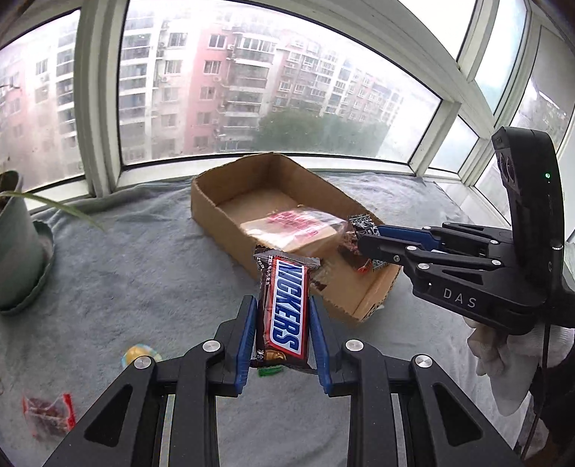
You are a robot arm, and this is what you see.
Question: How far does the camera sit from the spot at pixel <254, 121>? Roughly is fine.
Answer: 38 centimeters

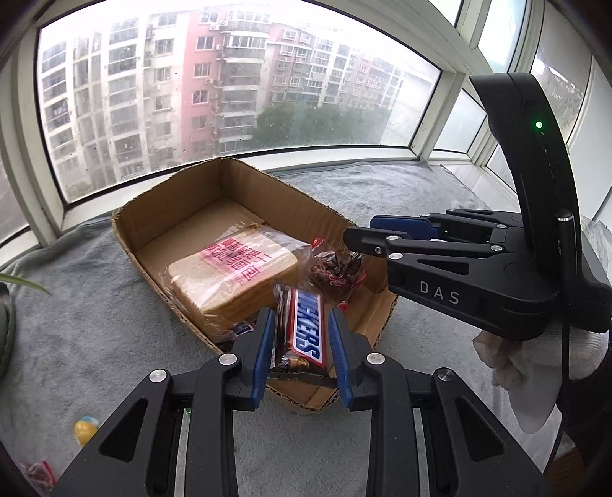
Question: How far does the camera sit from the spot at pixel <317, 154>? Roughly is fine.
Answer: 43 centimeters

